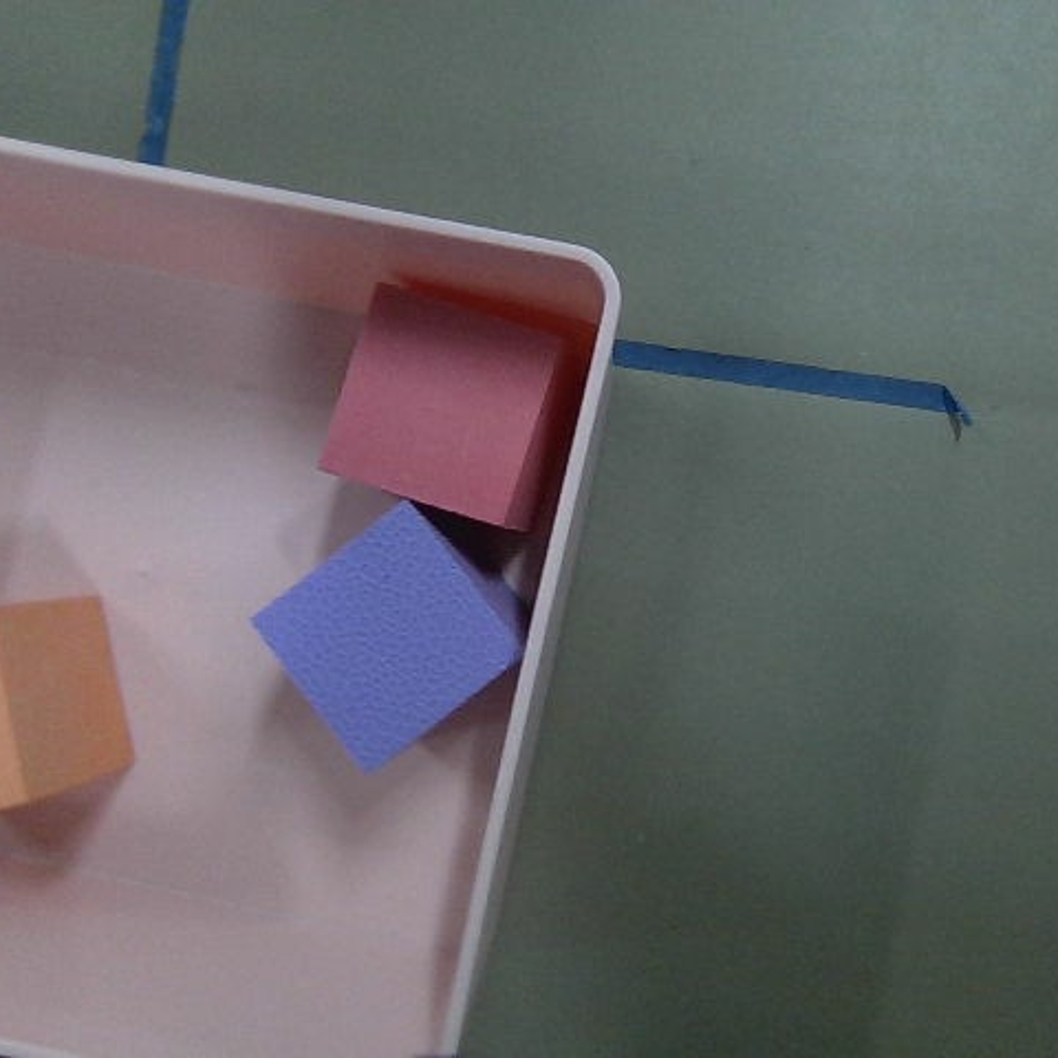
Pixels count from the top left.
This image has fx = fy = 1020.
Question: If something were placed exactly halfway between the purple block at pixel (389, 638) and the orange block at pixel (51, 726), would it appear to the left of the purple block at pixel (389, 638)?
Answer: Yes.

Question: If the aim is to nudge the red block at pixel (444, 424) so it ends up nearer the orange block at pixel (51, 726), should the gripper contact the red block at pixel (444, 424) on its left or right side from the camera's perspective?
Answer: Right.

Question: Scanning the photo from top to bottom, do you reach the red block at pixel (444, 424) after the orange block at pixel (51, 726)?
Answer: No.

